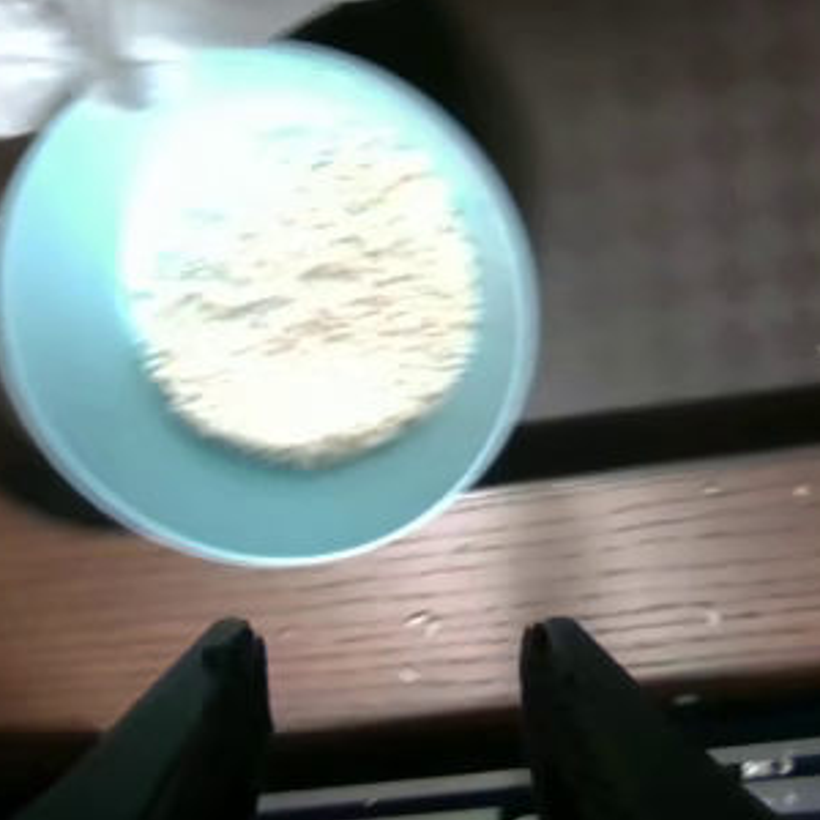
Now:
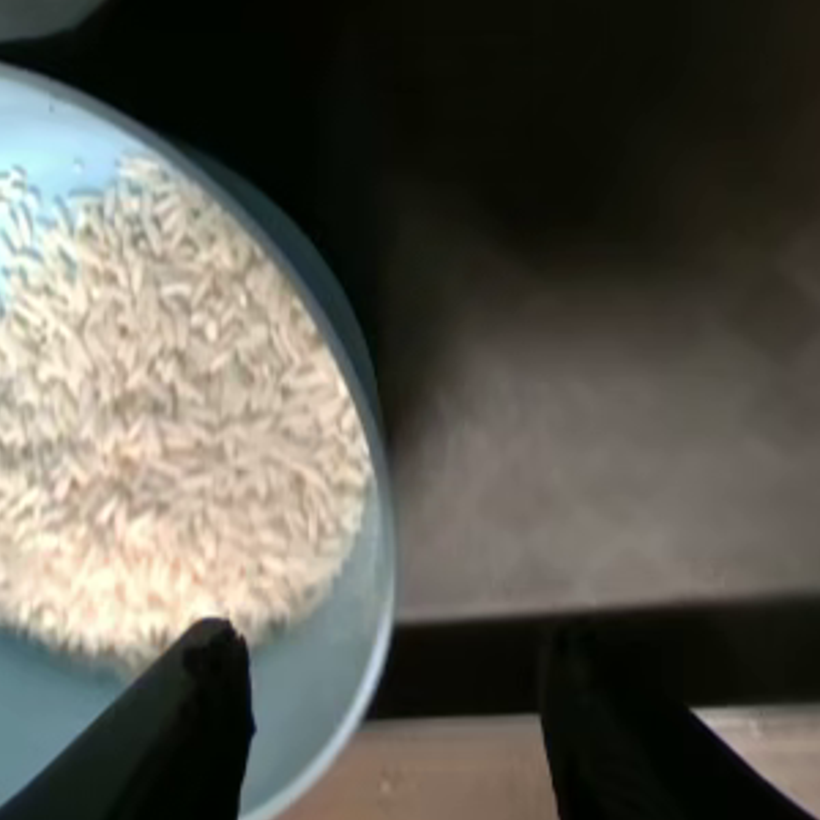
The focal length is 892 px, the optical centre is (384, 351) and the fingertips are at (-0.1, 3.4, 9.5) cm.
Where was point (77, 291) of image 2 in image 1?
[284, 200]
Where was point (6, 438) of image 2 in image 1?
[222, 302]
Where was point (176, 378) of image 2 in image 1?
[355, 254]
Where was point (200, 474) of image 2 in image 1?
[373, 315]
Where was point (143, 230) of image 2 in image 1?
[334, 159]
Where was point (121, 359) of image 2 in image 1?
[314, 244]
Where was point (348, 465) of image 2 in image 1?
[468, 309]
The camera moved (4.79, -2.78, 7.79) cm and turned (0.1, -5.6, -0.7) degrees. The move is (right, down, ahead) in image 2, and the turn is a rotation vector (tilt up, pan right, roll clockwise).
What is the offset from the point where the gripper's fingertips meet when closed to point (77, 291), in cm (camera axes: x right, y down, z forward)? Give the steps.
In image 1: (284, 200)
Lens distortion: small
Without the rotation = (284, 200) rotated by (-0.1, 5.6, 0.7) degrees = (373, 202)
Parallax in x = 373 - 77 = 296 px
Pixels from centre = 373 - 384 = -11 px
Depth = (focal length × move right - pixels from centre × move ahead) / parallax = (892 × 4.79 - (-11) × 7.79) / 296 = (4272.68 - (-85.69)) / 296 = 4358.37 / 296 = 14.7 cm
Right of the camera = (x - centre x) × depth / focal length = (77 - 384) × 14.7 / 892 = -5.1 cm
Down from the camera = (y - centre y) × depth / focal length = (291 - 351) × 14.7 / 892 = -1.0 cm
Offset = (right, down, depth) - fingertips = (-5.1, -1.0, 14.7) - (-0.1, 3.4, 9.5) = (-5.0, -4.4, 5.2) cm
Between the fingers? no
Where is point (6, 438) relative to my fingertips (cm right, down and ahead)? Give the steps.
In image 1: (222, 302)
Lens distortion: small
Without the rotation = (222, 302) rotated by (-0.1, 5.6, 0.7) degrees = (311, 303)
Parallax in x = 311 - 6 = 305 px
Pixels from centre = 311 - 384 = -73 px
Depth = (focal length × move right - pixels from centre × move ahead) / parallax = (892 × 4.79 - (-73) × 7.79) / 305 = (4272.68 - (-568.67)) / 305 = 4841.35 / 305 = 15.9 cm
Right of the camera = (x - centre x) × depth / focal length = (6 - 384) × 15.9 / 892 = -6.7 cm
Down from the camera = (y - centre y) × depth / focal length = (438 - 351) × 15.9 / 892 = 1.6 cm
Offset = (right, down, depth) - fingertips = (-6.7, 1.6, 15.9) - (-0.1, 3.4, 9.5) = (-6.6, -1.8, 6.4) cm
Between the fingers? no
